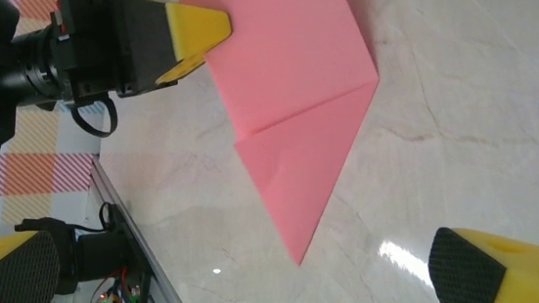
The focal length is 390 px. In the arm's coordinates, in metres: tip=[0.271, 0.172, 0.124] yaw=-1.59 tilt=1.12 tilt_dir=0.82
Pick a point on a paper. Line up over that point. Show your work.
Paper: pixel (294, 73)
Where the gripper would land: (485, 216)
Error right in the image: about -0.084 m
Error up in the image: about 0.076 m
Image right, in the arm's axes = (cos(yaw), sin(yaw)) = (cos(-1.59), sin(-1.59)) = (-0.019, -1.000)
Image up, in the arm's axes = (-sin(yaw), cos(yaw)) = (1.000, -0.019)
Move = error right * image right + error up * image up = -0.084 * (-0.019, -1.000) + 0.076 * (1.000, -0.019) = (0.078, 0.083) m
New position = tip + move = (0.271, 0.172) + (0.078, 0.083) = (0.349, 0.255) m
Distance to move = sqrt(0.078^2 + 0.083^2) = 0.114 m
Lined up to begin with (within 0.02 m)? 0.114 >= 0.02, so no
